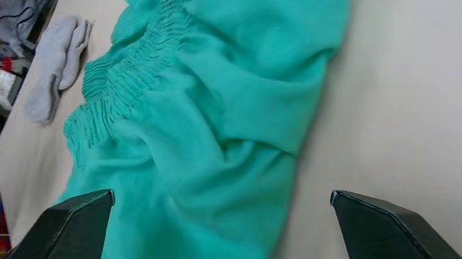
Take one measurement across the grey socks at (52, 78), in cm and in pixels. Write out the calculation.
True span ≈ 17.7 cm
Endpoints: (39, 123), (71, 15)
Span in pixels = √((71 - 39)² + (123 - 15)²) = 113 px
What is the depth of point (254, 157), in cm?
10.9
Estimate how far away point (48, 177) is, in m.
0.37
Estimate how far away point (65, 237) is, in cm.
6.8
